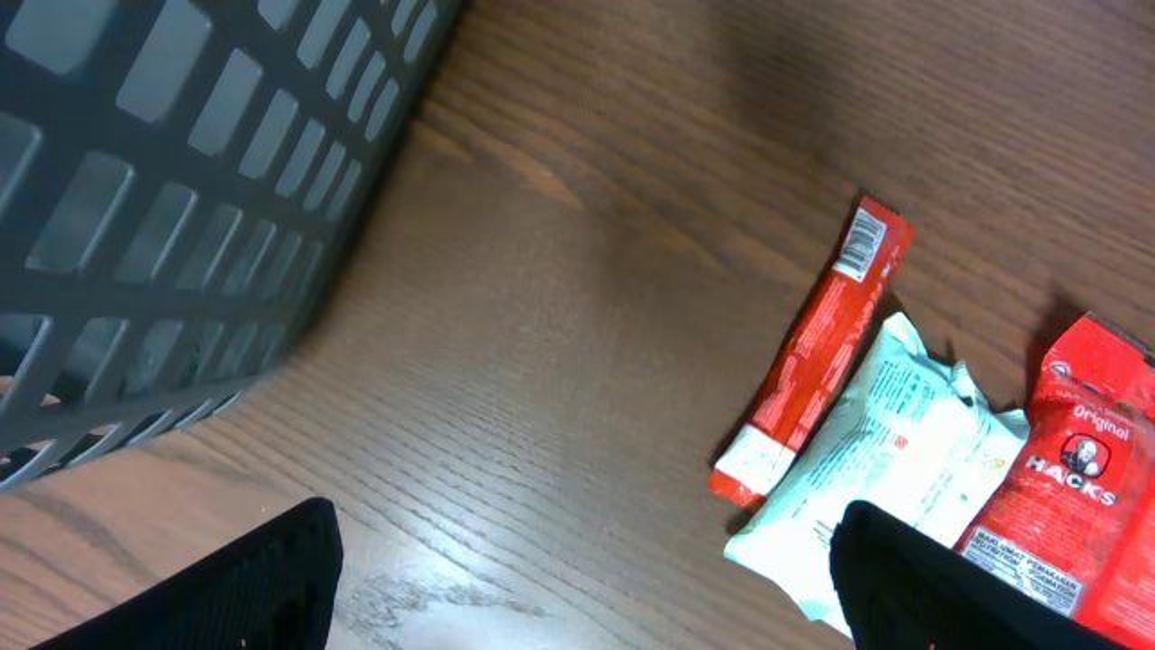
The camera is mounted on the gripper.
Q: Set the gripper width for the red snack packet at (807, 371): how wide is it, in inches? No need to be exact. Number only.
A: 1
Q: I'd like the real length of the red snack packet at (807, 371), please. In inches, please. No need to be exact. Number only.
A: 6
